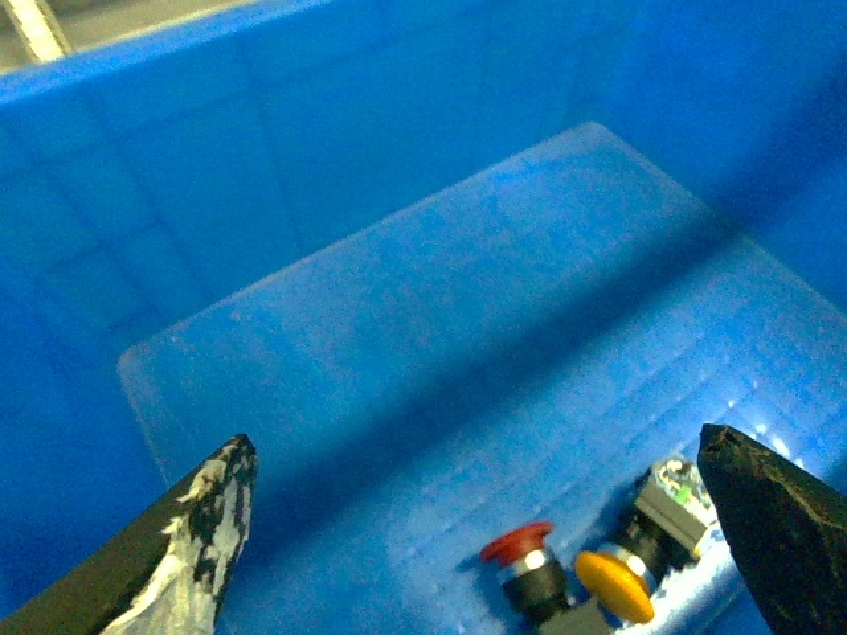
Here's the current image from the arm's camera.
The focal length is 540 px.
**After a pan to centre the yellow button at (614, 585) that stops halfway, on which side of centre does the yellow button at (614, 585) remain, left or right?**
right

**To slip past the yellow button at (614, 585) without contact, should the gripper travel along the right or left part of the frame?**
left

